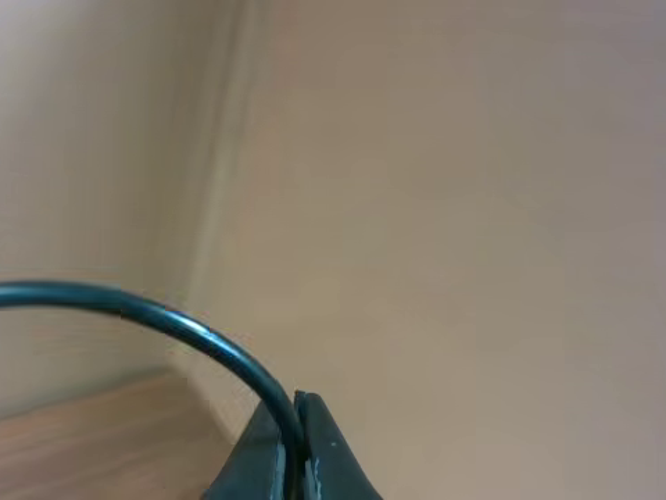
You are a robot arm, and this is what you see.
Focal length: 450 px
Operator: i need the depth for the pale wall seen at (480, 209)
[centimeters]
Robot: 34.9
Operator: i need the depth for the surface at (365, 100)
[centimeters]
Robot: 40.9
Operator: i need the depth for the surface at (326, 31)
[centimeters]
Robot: 43.0
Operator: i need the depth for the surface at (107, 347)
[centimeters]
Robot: 61.2
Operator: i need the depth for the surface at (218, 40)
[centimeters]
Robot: 50.1
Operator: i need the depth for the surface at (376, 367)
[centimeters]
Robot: 43.5
